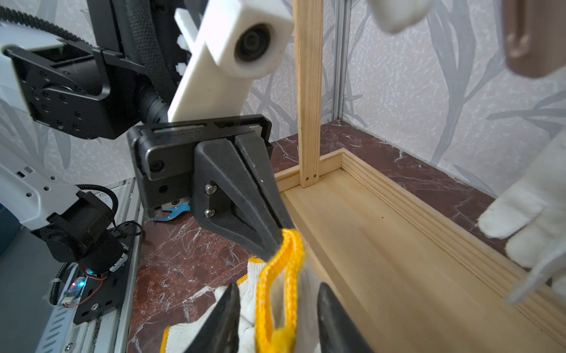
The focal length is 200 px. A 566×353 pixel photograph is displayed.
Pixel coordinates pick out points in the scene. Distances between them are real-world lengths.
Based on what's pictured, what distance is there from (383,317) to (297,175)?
0.973 ft

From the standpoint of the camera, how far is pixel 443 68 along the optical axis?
453mm

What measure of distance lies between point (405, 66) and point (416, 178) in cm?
28.1

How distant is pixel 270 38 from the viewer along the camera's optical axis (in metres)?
0.098

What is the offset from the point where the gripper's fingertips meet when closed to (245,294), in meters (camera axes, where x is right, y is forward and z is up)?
(-0.045, 0.188, -0.104)

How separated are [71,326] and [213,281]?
22.7 cm

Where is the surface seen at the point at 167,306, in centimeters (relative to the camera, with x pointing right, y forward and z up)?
(-17.9, 32.8, -19.9)

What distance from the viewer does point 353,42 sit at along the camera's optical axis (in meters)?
0.648

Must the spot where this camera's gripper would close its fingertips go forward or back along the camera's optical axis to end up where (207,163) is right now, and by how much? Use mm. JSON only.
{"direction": "forward", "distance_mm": 21}

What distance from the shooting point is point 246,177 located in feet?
0.390

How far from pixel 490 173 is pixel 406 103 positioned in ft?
0.806

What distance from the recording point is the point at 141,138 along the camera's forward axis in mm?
111

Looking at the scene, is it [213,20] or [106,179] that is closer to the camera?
[213,20]

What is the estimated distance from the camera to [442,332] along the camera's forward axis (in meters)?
0.256

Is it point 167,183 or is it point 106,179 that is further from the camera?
point 106,179

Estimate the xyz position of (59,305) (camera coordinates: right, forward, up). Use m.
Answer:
(-0.378, 0.345, -0.208)

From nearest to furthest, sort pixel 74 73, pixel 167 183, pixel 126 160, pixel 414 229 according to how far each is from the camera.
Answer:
pixel 167 183 < pixel 74 73 < pixel 414 229 < pixel 126 160

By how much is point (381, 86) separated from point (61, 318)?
879 millimetres

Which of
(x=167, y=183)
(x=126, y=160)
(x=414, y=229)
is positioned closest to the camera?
(x=167, y=183)

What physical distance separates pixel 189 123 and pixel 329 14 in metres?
0.710

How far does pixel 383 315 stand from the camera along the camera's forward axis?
27.8cm

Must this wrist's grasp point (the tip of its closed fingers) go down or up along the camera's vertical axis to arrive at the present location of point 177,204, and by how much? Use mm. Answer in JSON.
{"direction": "up", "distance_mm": 32}

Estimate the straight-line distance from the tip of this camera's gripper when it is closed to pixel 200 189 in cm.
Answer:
7.4

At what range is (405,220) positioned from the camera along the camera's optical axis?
38.8 centimetres

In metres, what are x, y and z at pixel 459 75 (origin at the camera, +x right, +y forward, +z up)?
(0.397, 0.431, 0.207)

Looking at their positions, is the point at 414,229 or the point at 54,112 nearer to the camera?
the point at 54,112

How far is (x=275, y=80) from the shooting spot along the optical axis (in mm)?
669
